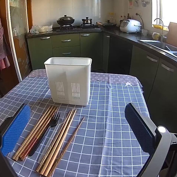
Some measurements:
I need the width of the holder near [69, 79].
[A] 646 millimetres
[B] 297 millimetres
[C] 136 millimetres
C
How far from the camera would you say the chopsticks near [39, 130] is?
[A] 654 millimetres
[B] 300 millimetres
B
